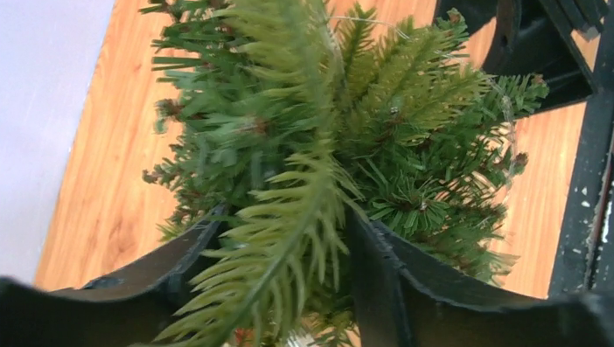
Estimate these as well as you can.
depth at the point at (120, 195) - 57.7 cm
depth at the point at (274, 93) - 11.2 cm
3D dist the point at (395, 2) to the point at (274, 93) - 45.3 cm
